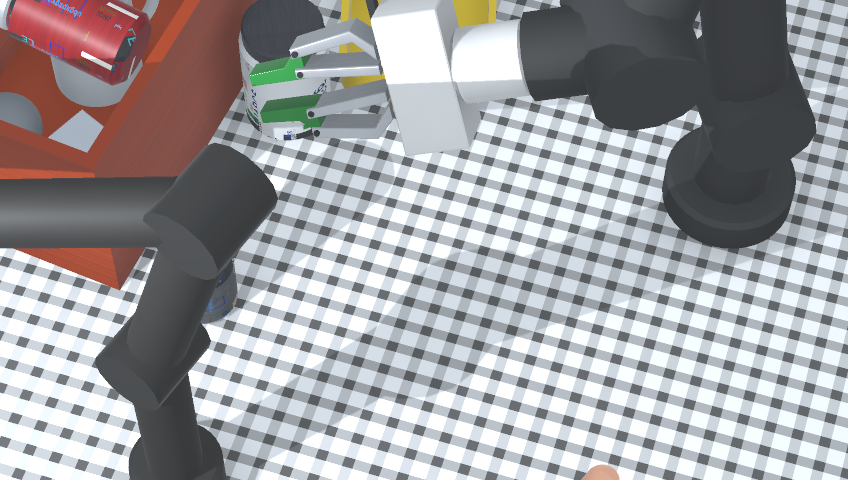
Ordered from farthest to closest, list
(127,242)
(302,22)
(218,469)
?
(302,22) → (218,469) → (127,242)

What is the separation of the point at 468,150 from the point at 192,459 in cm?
38.0

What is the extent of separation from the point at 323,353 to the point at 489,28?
35.0 centimetres

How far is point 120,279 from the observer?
5.543ft

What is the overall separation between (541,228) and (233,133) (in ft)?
0.88

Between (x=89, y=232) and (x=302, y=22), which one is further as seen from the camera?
(x=302, y=22)

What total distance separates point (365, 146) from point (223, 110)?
12.1 cm

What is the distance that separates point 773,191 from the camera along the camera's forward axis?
1.71 m

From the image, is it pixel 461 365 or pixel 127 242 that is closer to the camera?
pixel 127 242

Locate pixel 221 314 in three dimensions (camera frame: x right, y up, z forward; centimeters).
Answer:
(-15.7, -5.8, 167.3)

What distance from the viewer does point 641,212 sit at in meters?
1.74

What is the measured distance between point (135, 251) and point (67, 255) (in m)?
0.05

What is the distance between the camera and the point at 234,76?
177.5 cm

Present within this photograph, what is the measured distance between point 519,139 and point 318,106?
1.097 ft

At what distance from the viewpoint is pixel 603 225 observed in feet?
5.68

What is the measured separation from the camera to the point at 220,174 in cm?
120.7

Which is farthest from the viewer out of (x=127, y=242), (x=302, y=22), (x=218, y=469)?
(x=302, y=22)

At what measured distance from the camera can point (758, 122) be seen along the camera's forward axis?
1.58 meters

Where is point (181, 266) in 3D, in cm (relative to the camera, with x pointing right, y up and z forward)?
(-13.9, -1.5, 123.1)

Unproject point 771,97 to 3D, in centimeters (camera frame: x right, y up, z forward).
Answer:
(25.5, 10.5, 158.2)

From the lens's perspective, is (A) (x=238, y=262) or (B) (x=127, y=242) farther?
(A) (x=238, y=262)

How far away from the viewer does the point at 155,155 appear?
1665 mm

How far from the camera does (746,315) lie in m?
1.69
